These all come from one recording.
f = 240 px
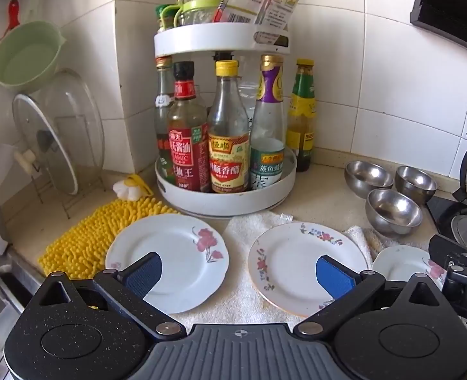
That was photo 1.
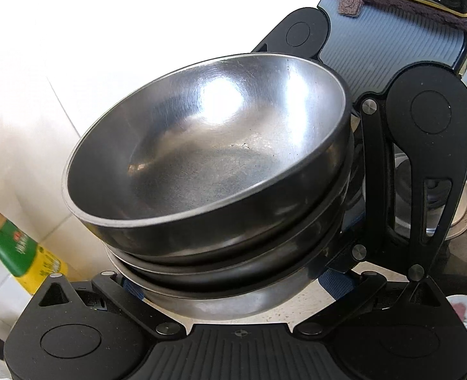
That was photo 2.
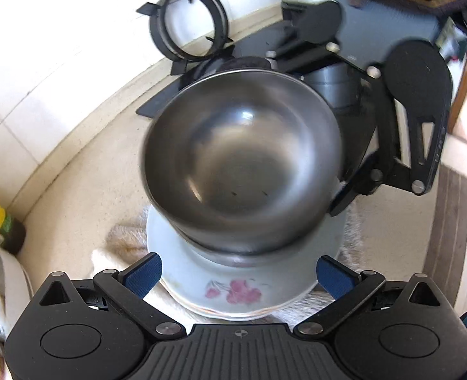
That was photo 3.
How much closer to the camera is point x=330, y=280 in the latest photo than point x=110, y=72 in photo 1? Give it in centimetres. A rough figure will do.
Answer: 28 cm
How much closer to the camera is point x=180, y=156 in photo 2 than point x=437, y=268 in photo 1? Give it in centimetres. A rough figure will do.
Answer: 13 cm
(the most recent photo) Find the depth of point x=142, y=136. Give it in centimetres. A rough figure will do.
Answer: approximately 35 cm
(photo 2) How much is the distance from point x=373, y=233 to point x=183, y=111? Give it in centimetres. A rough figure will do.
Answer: approximately 13 cm
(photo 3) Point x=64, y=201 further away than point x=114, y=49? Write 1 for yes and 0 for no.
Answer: 0
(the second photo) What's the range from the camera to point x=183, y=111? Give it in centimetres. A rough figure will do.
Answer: approximately 15 cm
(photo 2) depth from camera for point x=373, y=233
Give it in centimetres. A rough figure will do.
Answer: approximately 9 cm
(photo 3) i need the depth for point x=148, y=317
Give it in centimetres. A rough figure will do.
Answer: approximately 6 cm
